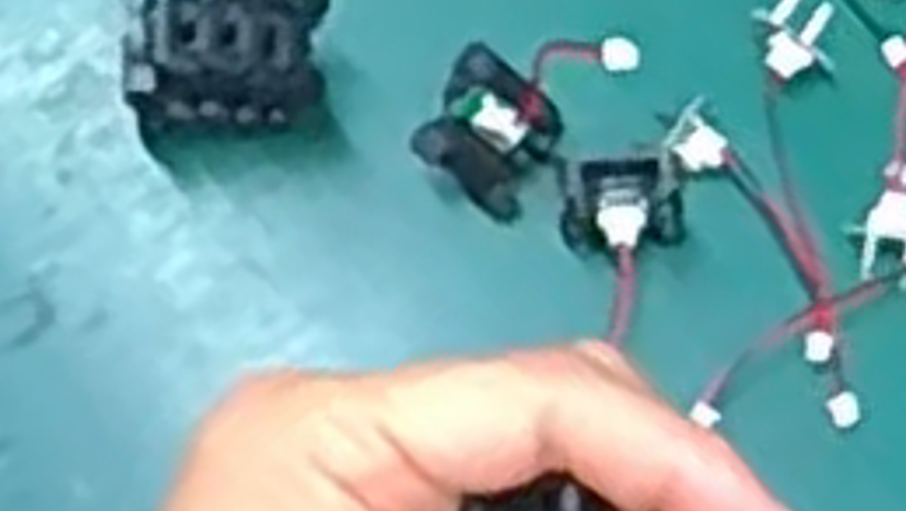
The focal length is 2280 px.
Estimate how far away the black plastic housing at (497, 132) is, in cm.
39.0
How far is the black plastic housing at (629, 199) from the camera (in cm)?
38.3
